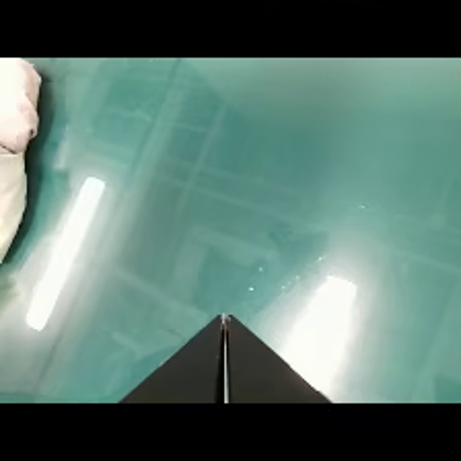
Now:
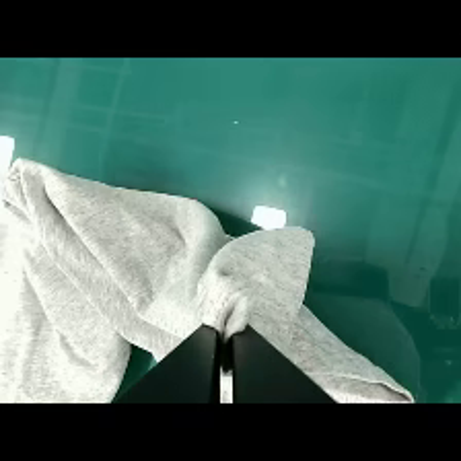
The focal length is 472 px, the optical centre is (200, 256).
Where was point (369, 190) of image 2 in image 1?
out of view
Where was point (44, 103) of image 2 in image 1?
[182, 160]
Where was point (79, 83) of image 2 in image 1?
[218, 146]
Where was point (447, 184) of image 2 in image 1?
out of view
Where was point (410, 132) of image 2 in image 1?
out of view
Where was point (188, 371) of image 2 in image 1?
on the gripper
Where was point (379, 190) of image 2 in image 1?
out of view
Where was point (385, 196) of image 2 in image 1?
out of view
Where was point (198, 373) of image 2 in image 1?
on the gripper
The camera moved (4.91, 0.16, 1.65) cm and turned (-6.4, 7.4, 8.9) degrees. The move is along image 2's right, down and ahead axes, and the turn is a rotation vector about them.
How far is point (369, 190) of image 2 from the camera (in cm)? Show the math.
Match in image 1: out of view, so can't triangulate
Estimated depth ~ 32.5 cm
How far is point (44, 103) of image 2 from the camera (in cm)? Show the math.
Match in image 1: (182, 160)
Lens distortion: small
Corrected for the turn = (182, 160) rotated by (6.4, -7.4, -8.9) degrees = (99, 111)
Disparity in x = 99 - 44 = 55 px
Pixels from centre = 99 - 200 = -101 px
Depth = (focal length * move right - pixels from centre * move ahead) / disparity = (472 * 4.91 - (-101) * 1.65) / 55 = (2317.52 - (-166.65)) / 55 = 2484.17 / 55 = 45.2 cm
